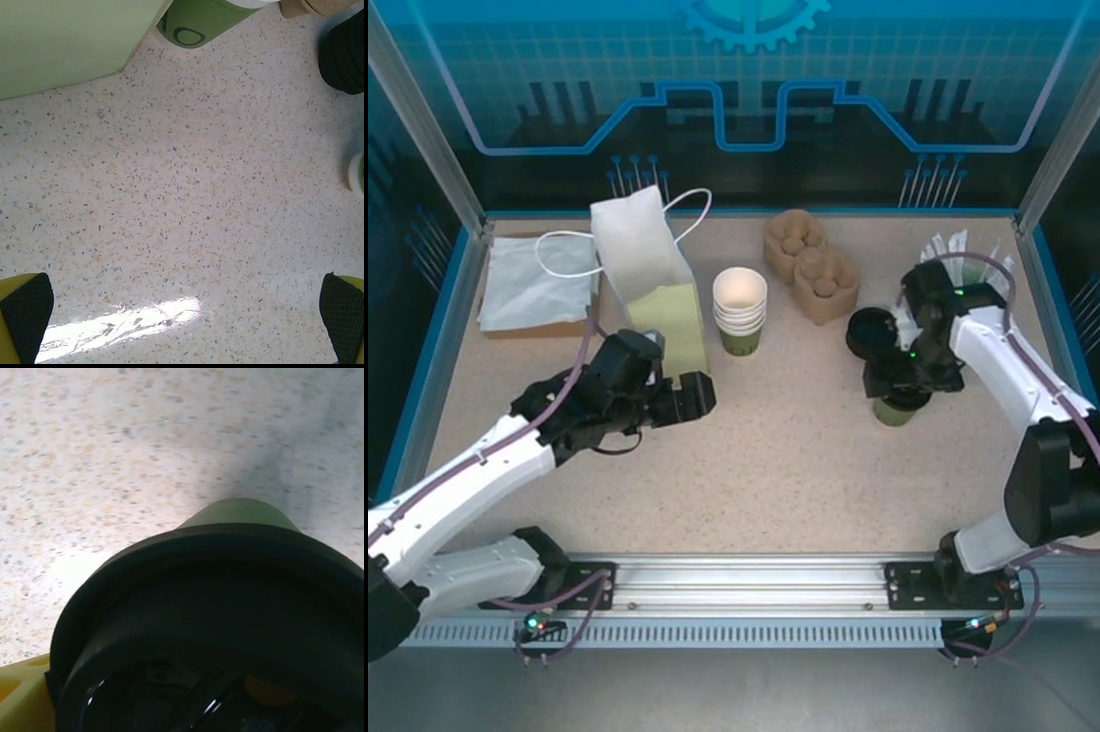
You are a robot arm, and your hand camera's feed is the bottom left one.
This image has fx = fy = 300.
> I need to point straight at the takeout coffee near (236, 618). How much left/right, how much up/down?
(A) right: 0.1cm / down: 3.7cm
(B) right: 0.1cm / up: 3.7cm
(B) right: 0.1cm / up: 3.7cm
